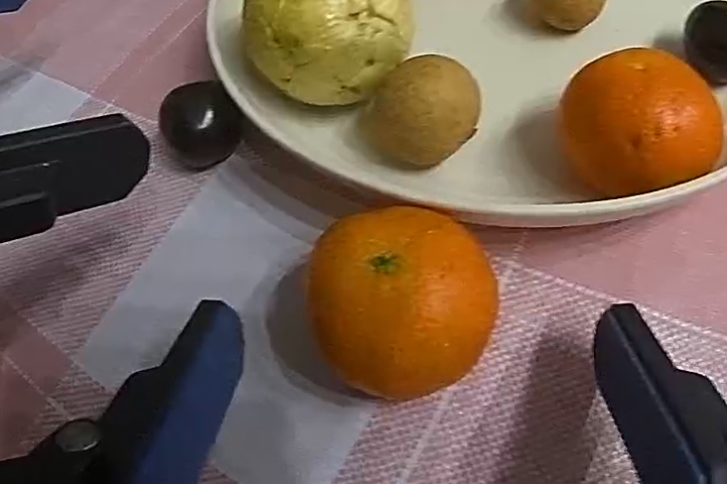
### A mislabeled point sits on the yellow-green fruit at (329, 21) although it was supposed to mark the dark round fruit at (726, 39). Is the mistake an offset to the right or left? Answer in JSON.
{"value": "left"}

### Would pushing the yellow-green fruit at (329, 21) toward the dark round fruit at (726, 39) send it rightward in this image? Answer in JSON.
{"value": "yes"}

